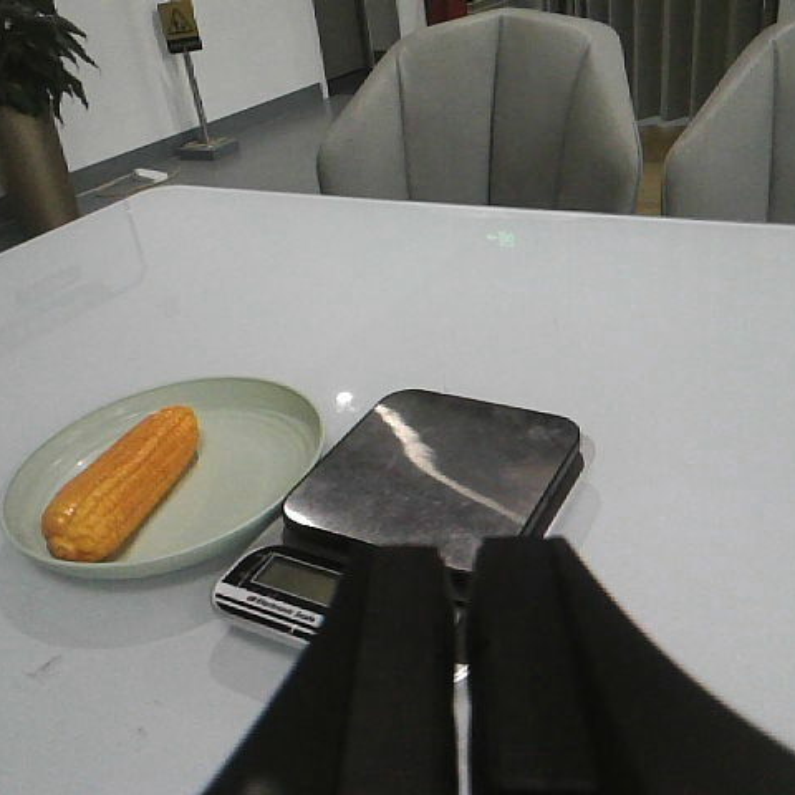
What does the corn at column 98, row 509 measure lengthwise in cm? Answer: I'd put the corn at column 98, row 509 at 12.7cm.
I need to know which of the plate at column 264, row 431 and the scale at column 436, row 471 is farther from the camera. Answer: The plate is the farther one.
What width must the gripper clear to close on the corn at column 98, row 509 in cm? Answer: roughly 4.5cm
What's the z-distance of the corn at column 98, row 509 from the camera in cm? Answer: Close to 46.0cm.
